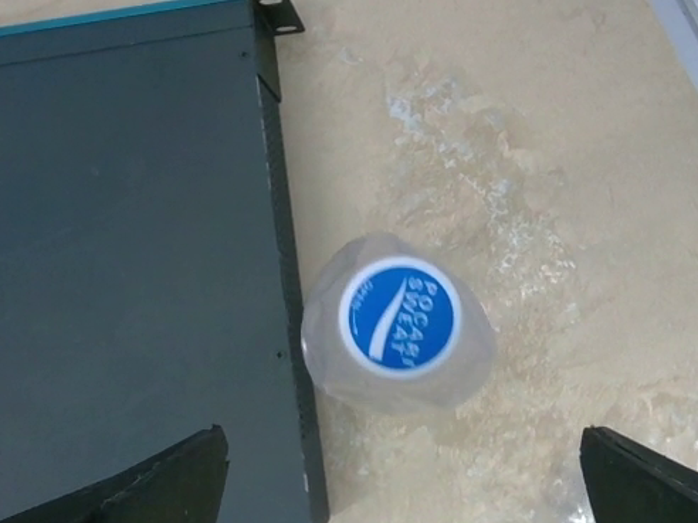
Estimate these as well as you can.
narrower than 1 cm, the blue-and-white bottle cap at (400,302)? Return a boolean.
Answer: False
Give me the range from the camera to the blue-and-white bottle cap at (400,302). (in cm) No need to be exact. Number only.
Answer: 14
